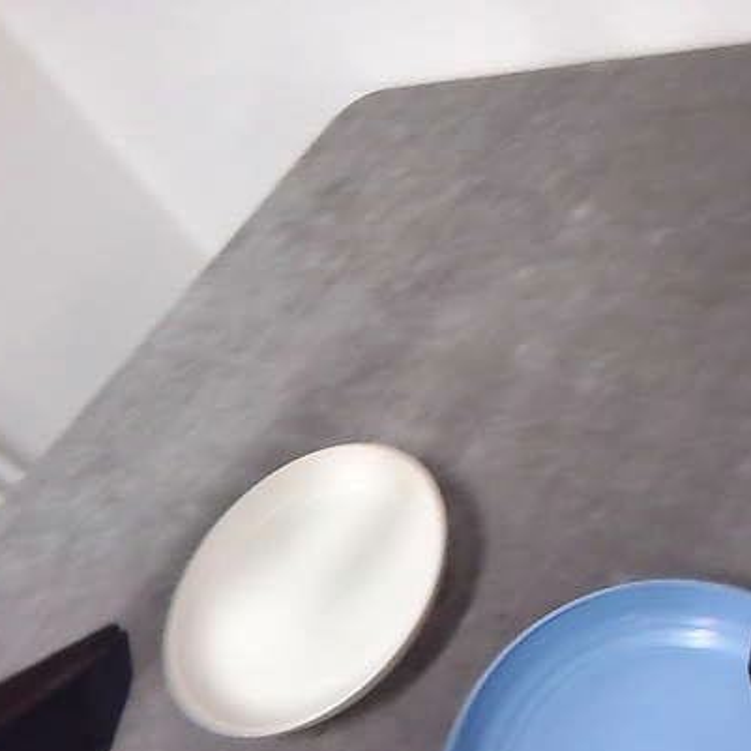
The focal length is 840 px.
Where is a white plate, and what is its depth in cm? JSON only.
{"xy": [309, 587], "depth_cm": 53.9}
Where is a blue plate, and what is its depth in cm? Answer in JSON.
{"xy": [633, 748], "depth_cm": 37.8}
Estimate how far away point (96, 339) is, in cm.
135.6
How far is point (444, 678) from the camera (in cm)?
45.3
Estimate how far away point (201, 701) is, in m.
0.50
